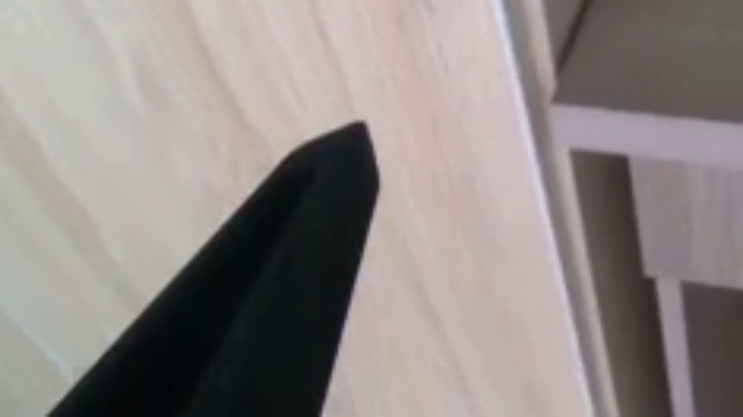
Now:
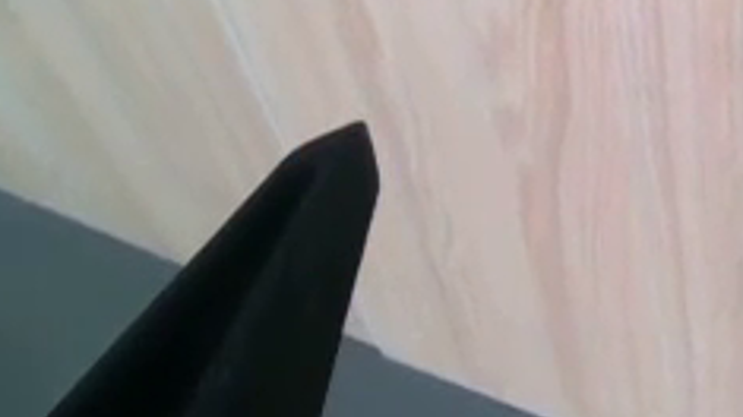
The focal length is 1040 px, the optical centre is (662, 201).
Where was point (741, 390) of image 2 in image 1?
out of view
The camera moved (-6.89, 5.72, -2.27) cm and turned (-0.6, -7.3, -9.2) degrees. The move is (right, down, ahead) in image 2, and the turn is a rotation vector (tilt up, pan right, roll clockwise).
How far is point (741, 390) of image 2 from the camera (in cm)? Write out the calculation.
In image 1: out of view, so can't triangulate
Depth by eye ≈ 79.4 cm
